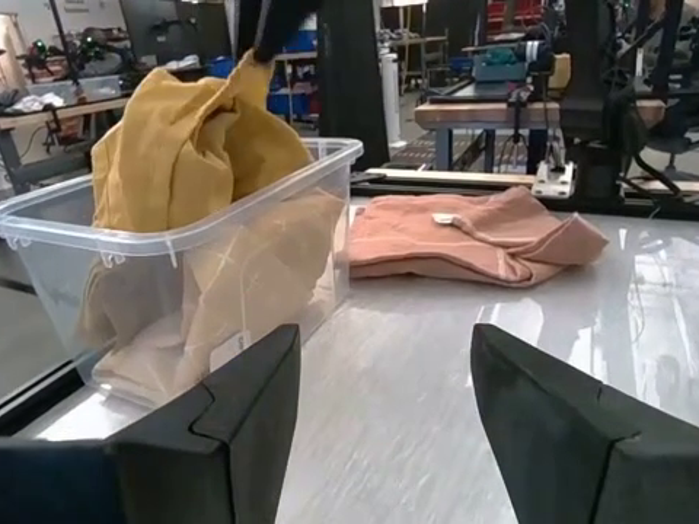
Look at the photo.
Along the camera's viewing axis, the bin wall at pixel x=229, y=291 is 30.4 cm out.
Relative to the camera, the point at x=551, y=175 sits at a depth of 72.5 cm.
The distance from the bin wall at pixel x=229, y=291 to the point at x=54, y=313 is 13.6 cm.
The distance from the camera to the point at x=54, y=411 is 35.4 cm.
